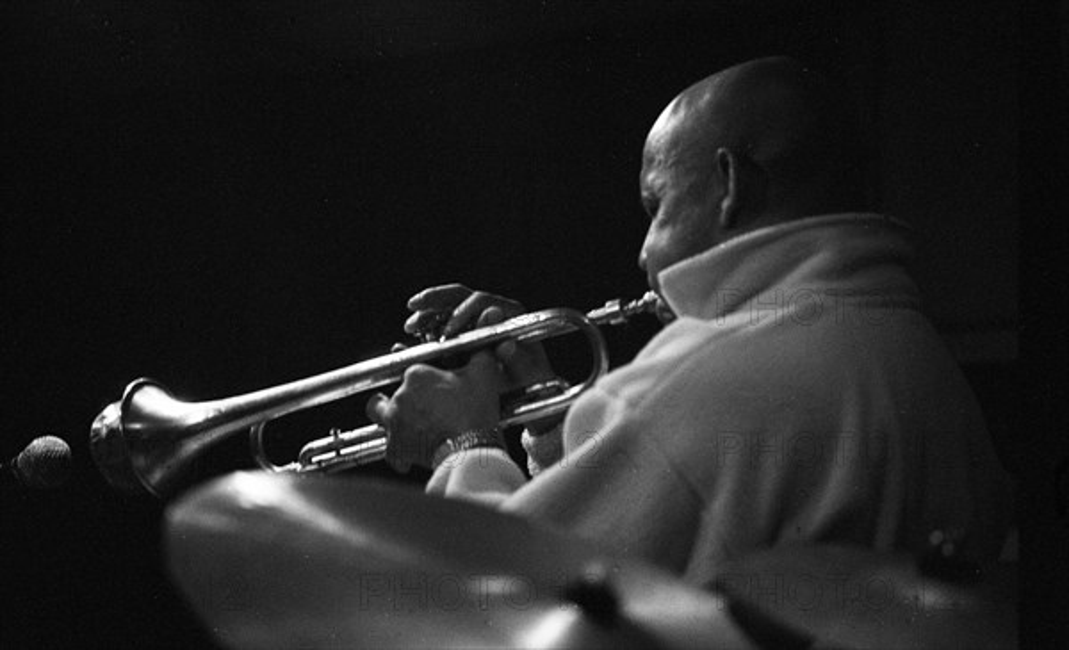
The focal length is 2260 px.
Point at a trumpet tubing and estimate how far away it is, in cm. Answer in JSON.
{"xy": [186, 431], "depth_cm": 190.3}
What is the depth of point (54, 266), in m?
1.974
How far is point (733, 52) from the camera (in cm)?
173.6
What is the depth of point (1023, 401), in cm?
164.8
